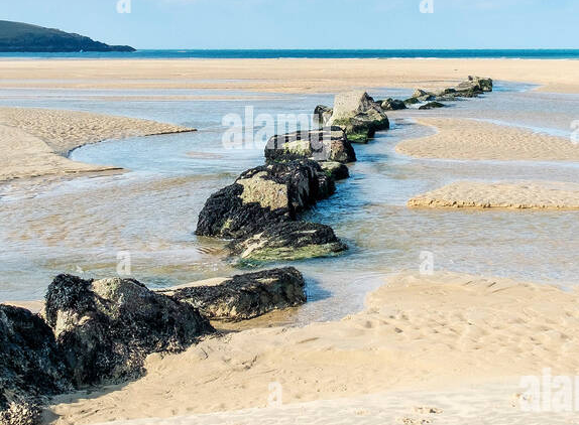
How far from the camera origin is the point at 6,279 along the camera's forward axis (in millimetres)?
11738

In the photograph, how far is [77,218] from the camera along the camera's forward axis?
15888mm

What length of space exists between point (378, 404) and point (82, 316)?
140 inches

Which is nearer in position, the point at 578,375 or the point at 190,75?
the point at 578,375

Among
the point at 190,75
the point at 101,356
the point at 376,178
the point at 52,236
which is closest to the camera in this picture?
the point at 101,356

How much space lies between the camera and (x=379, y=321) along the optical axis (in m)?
9.82

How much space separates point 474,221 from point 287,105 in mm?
27726

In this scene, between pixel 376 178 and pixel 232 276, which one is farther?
pixel 376 178

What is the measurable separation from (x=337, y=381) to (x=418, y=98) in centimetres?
4098

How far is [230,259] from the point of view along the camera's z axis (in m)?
13.4

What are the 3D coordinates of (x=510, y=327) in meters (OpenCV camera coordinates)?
(2.77, 1.44, 9.59)

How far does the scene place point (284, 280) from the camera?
1076 cm

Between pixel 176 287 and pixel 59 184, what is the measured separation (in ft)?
31.4

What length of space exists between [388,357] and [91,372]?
3.31 meters

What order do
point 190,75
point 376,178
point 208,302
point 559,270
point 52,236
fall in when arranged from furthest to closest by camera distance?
point 190,75 → point 376,178 → point 52,236 → point 559,270 → point 208,302

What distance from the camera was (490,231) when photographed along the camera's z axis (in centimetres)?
1477

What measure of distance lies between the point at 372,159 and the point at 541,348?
16.0m

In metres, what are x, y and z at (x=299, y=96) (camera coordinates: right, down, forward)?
(0.61, -7.55, 48.58)

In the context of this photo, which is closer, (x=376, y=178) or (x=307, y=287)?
(x=307, y=287)

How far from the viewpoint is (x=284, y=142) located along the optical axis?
2291 centimetres

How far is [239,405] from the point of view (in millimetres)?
7555

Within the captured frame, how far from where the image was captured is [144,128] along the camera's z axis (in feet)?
102

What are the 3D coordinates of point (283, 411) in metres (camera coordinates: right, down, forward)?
(-0.05, 1.83, 7.07)
